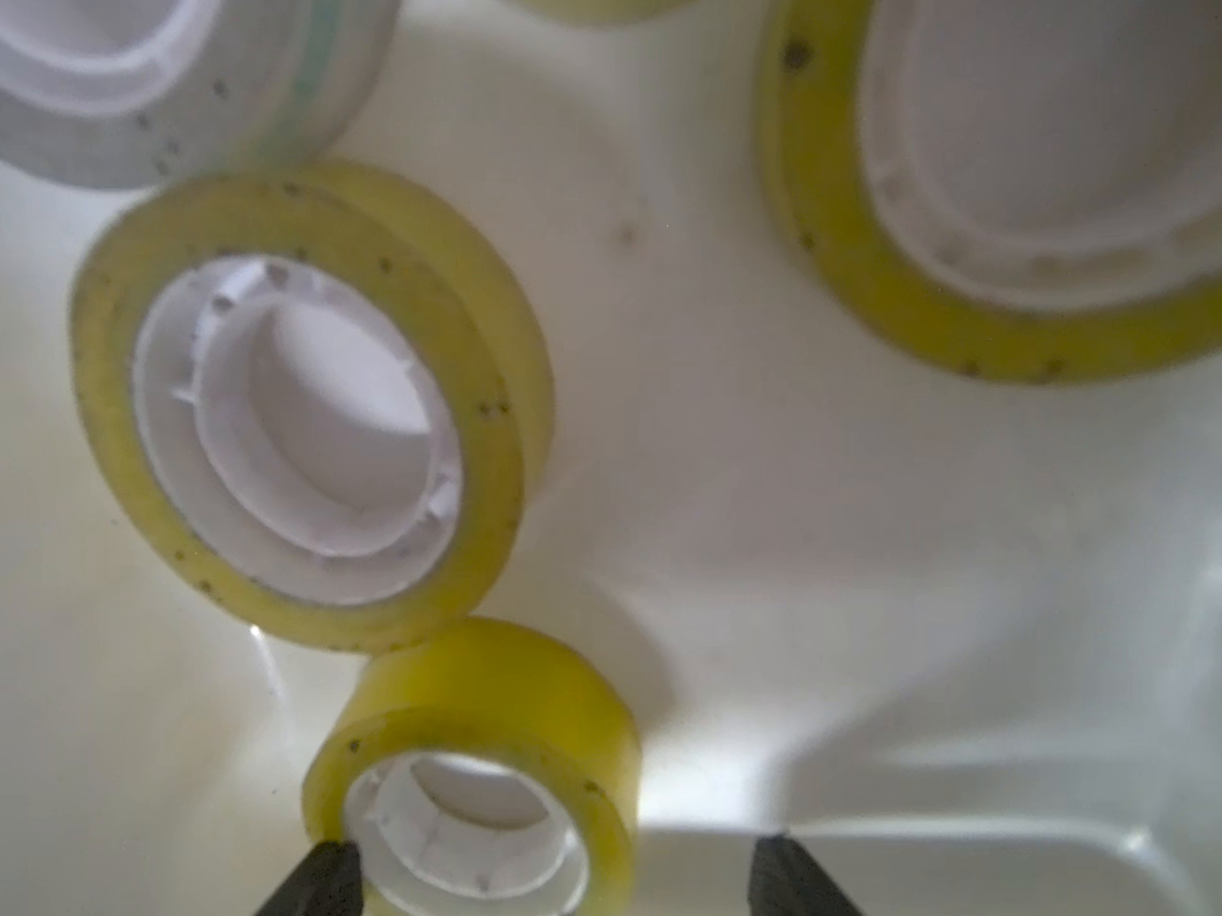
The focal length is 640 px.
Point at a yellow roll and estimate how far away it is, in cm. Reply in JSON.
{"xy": [328, 500], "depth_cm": 7.9}
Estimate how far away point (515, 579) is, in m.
0.090
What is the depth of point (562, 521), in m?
0.085
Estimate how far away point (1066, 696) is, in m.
0.084
